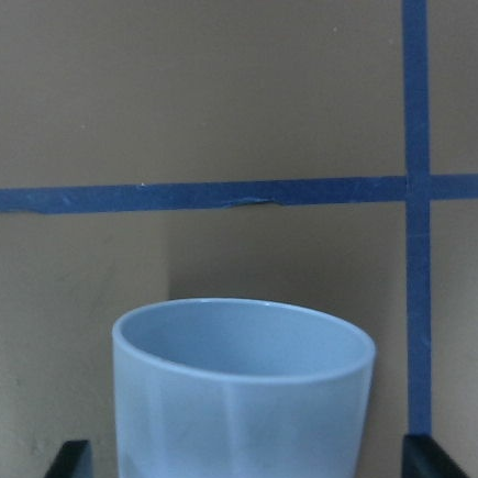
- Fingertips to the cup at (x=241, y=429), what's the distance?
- about 0.020 m
